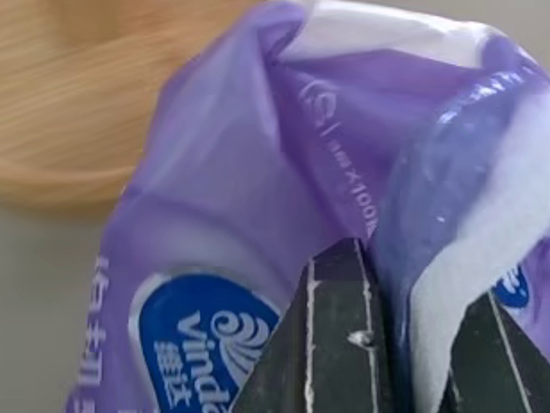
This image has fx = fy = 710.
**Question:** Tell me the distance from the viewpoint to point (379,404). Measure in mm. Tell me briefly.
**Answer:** Roughly 62 mm from the viewpoint.

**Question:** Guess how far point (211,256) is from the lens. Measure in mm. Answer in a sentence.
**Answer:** It's roughly 111 mm from the lens.

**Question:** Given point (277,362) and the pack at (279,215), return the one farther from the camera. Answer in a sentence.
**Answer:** The pack at (279,215) sits farther back.

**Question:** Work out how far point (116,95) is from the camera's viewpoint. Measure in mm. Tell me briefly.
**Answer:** Approximately 191 mm.

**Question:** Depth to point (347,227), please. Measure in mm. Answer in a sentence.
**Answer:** It's 105 mm away.

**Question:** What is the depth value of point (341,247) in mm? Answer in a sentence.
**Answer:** The depth is 95 mm.

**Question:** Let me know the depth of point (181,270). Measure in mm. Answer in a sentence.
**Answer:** The depth is 111 mm.

